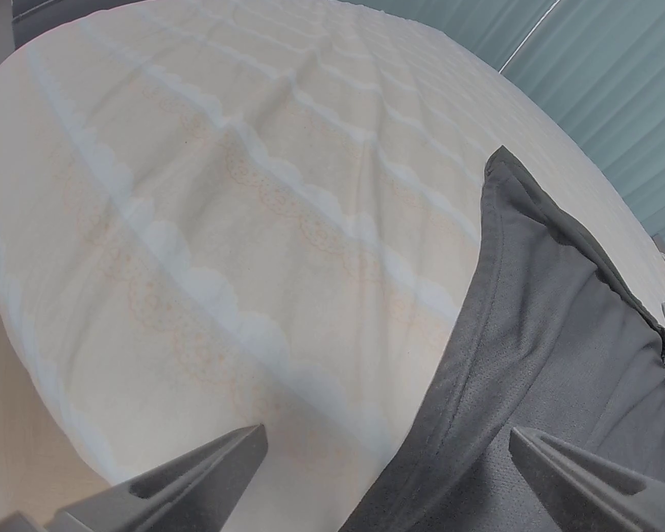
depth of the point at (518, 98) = 65 centimeters
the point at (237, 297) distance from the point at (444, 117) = 29 centimeters
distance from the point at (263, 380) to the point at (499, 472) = 11 centimeters
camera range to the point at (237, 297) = 11 centimeters
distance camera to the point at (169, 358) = 9 centimeters
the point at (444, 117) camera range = 27 centimeters
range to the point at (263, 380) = 9 centimeters
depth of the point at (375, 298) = 12 centimeters
